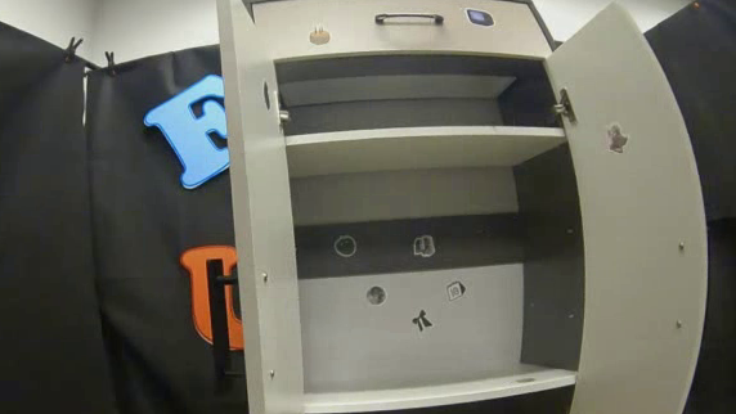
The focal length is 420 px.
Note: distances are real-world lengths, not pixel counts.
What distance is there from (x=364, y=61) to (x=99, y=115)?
2.584ft

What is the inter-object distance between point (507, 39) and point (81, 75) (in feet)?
3.479

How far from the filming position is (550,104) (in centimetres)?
65.9

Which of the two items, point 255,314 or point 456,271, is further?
point 456,271

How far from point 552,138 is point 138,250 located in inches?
38.14

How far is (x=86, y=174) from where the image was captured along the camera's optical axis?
89.6 centimetres

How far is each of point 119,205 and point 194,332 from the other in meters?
0.434

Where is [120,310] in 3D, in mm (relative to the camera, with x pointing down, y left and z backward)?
(292, 624, -876)

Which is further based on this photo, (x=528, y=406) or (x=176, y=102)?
(x=176, y=102)

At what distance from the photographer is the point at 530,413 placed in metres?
0.678

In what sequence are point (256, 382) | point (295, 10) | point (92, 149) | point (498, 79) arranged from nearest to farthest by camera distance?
point (256, 382) < point (295, 10) < point (498, 79) < point (92, 149)

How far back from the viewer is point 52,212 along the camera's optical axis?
2.418 feet

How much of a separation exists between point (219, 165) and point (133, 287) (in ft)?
1.409

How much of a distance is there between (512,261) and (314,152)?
508mm

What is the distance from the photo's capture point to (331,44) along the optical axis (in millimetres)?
610

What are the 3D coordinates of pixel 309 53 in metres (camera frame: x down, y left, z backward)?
(-0.276, 0.074, -0.605)

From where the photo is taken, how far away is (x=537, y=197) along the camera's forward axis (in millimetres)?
767

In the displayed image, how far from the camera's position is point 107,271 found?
881 millimetres

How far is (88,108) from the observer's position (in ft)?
3.096

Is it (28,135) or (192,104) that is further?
(192,104)

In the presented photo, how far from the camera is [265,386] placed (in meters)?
0.296

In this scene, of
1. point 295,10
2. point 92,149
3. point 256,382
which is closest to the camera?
point 256,382

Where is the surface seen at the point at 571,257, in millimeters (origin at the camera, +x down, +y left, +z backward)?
(78, -354, -638)
